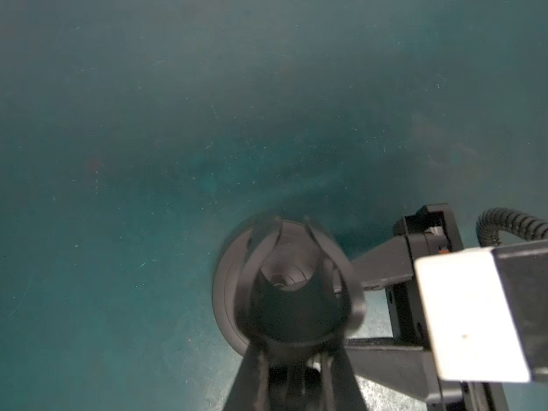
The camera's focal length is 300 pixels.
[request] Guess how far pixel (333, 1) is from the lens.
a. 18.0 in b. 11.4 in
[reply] b
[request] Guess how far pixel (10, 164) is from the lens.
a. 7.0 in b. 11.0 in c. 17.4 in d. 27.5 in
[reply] b
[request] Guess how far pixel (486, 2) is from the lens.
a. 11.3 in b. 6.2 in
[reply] a
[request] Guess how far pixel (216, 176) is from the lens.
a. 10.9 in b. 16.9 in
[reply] a
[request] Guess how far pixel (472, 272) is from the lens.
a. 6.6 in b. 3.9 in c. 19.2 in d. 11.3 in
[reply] b
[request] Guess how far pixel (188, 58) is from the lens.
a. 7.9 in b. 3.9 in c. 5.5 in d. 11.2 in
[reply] d
